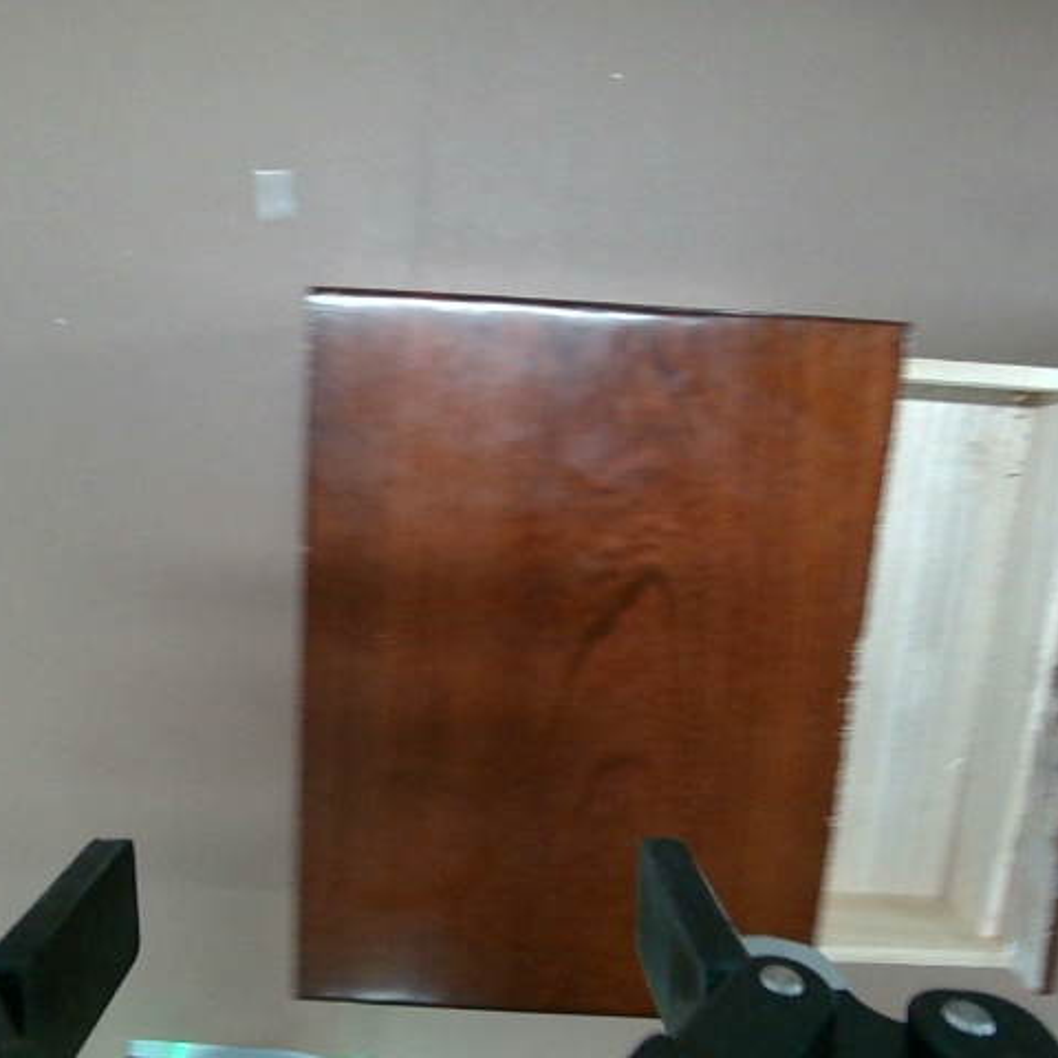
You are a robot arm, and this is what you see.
Q1. Looking at the picture, what's the actual width of the dark wooden box at (596, 640)?
[a] 12.8 cm
[b] 25.1 cm
[c] 3.3 cm
[d] 6.5 cm
A1. b

Q2. between the drawer at (962, 660) and the dark wooden box at (596, 640) which is further from camera
[a] the drawer
[b] the dark wooden box
A2. a

